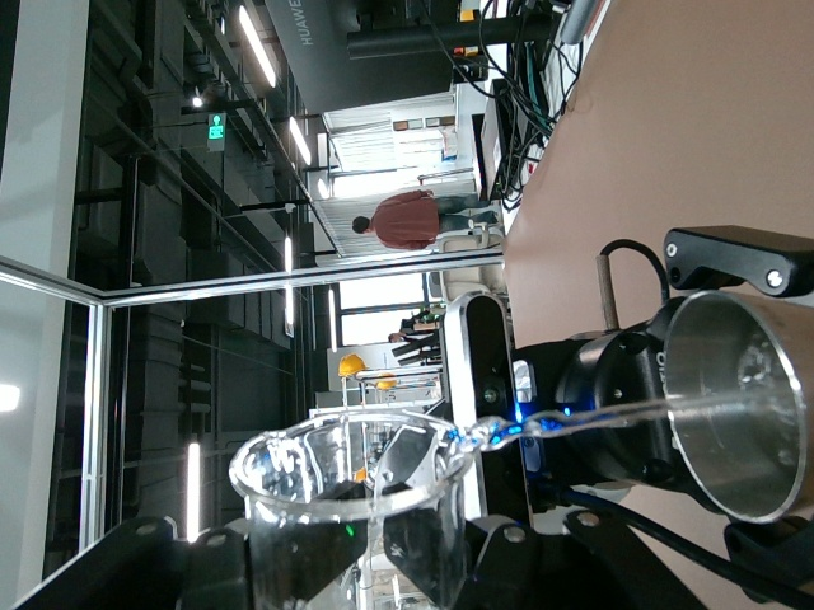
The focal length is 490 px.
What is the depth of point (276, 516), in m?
0.096
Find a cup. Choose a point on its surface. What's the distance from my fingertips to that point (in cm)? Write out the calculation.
Where the fingertips would meet: pixel (377, 486), depth ≈ 16.4 cm
Cup: pixel (318, 549), depth ≈ 9.7 cm
Forward = object depth − fingertip depth = 9.7 − 16.4 = -6.7 cm
Right of the fingertips ≈ -0.7 cm
Down from the fingertips ≈ -1.2 cm
Total distance = √(forward² + right² + down²) = √((-6.7)² + (-0.7)² + (-1.2)²) = 6.8 cm
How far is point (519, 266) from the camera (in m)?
1.145
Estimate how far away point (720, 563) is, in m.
0.161
